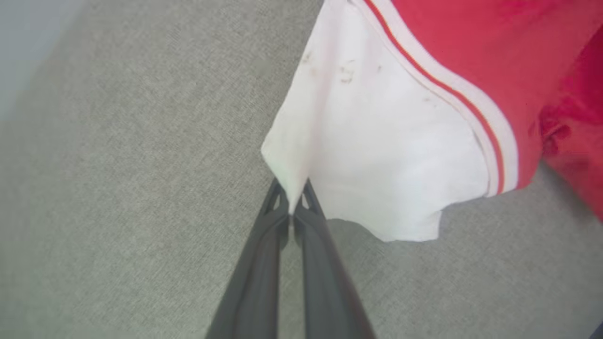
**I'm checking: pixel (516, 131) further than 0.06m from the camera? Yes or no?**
Yes

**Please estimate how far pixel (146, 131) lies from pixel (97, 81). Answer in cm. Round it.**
7cm

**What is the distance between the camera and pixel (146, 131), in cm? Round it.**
16cm

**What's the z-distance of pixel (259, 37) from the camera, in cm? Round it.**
16cm

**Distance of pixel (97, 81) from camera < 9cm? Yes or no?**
No

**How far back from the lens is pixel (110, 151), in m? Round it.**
0.17m

